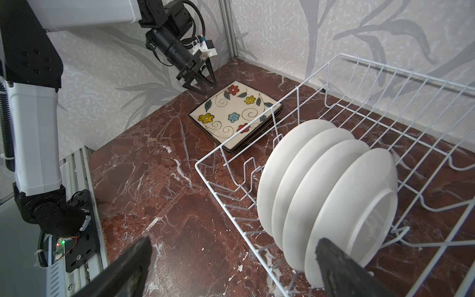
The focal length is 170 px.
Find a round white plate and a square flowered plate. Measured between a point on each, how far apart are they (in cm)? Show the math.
Round white plate: at (327, 169), depth: about 19.4 cm
Square flowered plate: at (226, 111), depth: about 51.8 cm
Gap in the image plane: about 18.1 cm
Depth gap = 51.8 - 19.4 = 32.4 cm
Straight-line distance = sqrt(gap in the image plane^2 + depth gap^2) = sqrt(18.1^2 + 32.4^2) = 37.1 cm
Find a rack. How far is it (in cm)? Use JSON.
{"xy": [396, 122], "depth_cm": 41.4}
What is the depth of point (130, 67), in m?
0.602
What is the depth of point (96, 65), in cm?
54.2
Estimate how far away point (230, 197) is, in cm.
37.9
